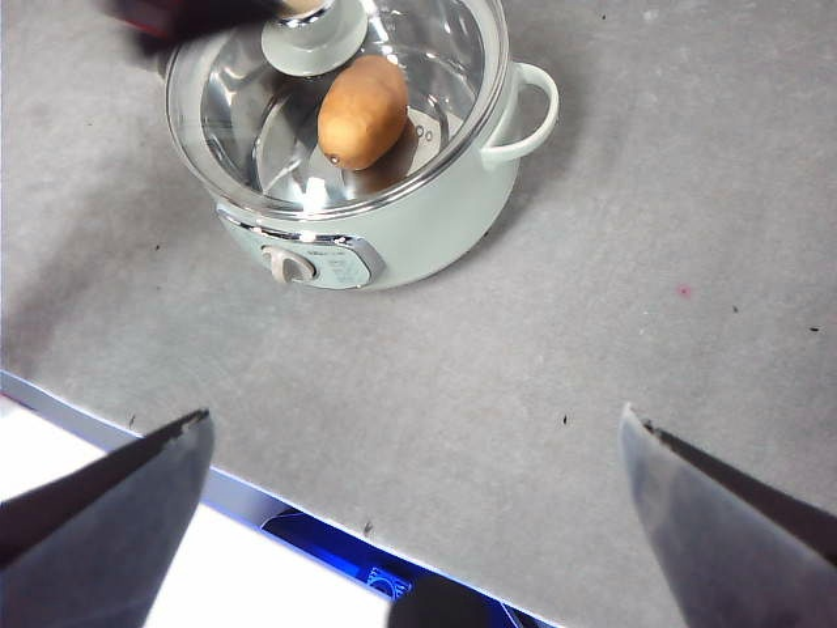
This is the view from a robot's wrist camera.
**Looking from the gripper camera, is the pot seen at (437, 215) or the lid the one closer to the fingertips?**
the pot

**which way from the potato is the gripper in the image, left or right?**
right

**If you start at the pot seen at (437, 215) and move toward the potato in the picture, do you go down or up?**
up

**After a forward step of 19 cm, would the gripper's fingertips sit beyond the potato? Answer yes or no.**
no

